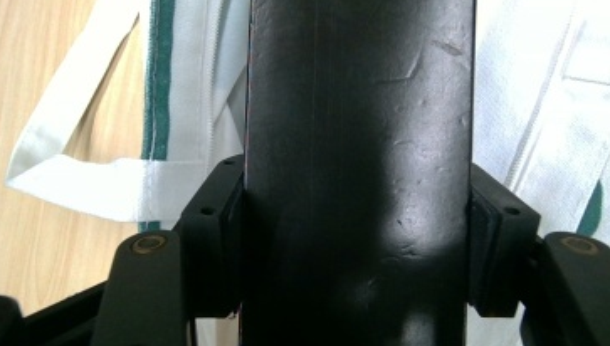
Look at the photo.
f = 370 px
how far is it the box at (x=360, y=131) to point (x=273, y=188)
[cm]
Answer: About 2.5 cm.
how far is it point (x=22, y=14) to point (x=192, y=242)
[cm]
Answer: About 28.9 cm.
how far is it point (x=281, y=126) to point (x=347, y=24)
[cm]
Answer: About 2.9 cm.
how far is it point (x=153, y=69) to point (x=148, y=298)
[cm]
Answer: About 10.3 cm.
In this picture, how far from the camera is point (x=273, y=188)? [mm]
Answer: About 87 mm.
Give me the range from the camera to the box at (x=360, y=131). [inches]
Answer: About 3.4 in.
